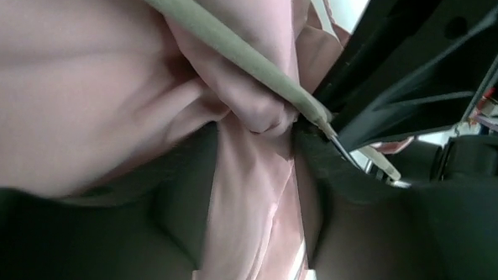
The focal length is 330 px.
The distance from the fingertips to the pink fabric @ <252, 224> is 4 centimeters.
